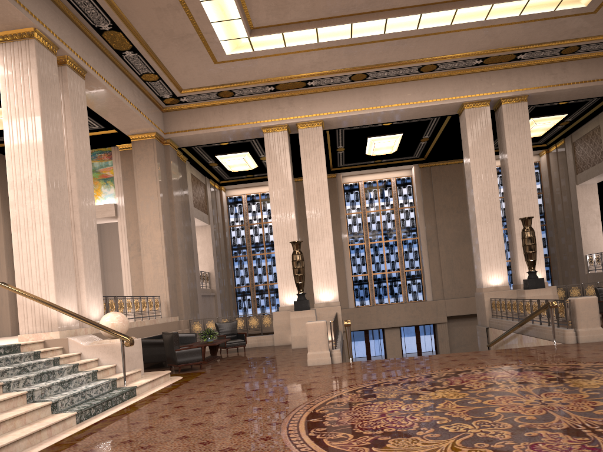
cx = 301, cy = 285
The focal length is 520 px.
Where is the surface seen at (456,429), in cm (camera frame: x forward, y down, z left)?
(449, 125, -134)

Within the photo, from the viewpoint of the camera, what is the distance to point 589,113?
17.2m

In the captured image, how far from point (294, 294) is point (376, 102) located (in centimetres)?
597

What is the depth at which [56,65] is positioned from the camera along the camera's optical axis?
9.64m

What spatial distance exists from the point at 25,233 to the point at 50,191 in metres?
0.85

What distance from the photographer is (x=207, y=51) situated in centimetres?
1230

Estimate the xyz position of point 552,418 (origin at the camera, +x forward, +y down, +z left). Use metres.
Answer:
(4.55, 1.17, -2.20)

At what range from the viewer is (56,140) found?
9.38 m

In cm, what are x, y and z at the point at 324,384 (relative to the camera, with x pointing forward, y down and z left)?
(742, 142, -33)

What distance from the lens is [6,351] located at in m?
7.84

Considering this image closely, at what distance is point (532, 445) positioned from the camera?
3886 mm

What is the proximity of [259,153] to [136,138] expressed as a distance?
4.81 m

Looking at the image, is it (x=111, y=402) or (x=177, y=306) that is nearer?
(x=111, y=402)

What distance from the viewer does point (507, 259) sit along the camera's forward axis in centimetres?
2168

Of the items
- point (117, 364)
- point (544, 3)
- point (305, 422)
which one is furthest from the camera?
point (544, 3)

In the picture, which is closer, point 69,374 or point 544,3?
point 69,374

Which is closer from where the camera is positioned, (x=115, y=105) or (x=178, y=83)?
(x=115, y=105)

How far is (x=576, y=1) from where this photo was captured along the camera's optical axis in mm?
11623

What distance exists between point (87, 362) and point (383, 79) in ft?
36.3

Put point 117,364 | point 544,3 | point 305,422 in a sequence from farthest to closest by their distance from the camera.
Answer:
point 544,3 > point 117,364 > point 305,422

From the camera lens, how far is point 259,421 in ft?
18.0

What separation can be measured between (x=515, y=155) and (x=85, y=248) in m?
11.5

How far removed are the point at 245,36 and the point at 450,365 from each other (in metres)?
8.63
